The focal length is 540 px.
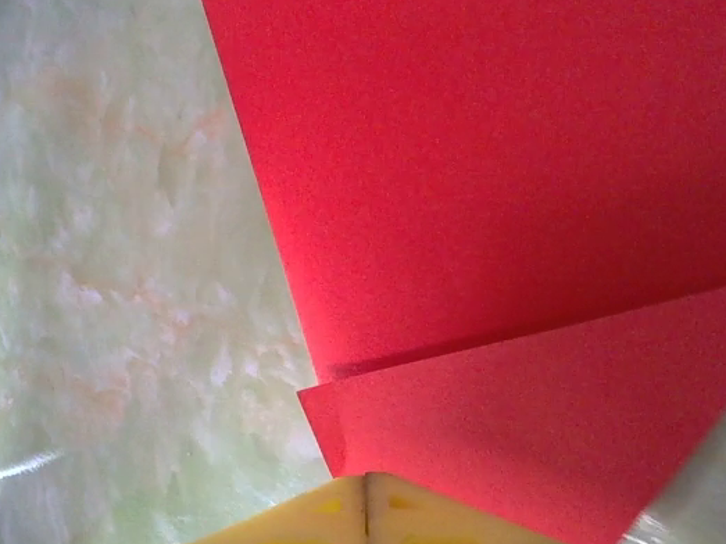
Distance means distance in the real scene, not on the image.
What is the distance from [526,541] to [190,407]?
0.461ft

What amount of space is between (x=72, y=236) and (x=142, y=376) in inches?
2.73

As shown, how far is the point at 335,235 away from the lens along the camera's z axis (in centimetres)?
13.2

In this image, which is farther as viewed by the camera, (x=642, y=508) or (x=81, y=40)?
(x=81, y=40)

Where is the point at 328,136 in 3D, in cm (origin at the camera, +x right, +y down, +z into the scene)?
(-0.8, -3.2, 13.0)

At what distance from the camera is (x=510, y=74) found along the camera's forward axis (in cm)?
10.3

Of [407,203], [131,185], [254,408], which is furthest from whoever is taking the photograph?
[131,185]

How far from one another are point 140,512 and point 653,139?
0.218 meters

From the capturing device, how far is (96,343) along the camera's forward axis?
21.8cm

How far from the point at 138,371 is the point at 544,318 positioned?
0.157 m

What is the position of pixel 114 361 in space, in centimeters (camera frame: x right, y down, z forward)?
(-9.9, 3.6, 21.1)

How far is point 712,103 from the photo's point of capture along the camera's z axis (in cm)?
8.5

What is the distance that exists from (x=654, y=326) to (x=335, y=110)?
0.269ft

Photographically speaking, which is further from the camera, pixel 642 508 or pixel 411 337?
pixel 411 337

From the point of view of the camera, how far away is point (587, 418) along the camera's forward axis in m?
0.100

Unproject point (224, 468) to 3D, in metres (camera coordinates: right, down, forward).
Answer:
(-0.045, 0.064, 0.174)

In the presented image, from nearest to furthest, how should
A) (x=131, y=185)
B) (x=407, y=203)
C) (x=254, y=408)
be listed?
1. (x=407, y=203)
2. (x=254, y=408)
3. (x=131, y=185)

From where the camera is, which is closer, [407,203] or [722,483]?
[722,483]

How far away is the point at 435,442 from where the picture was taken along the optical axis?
0.386 feet

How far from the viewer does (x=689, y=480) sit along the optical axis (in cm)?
9.2

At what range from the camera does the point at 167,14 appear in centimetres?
16.9

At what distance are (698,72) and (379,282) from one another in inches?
2.80

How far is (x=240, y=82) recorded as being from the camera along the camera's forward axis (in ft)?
0.476
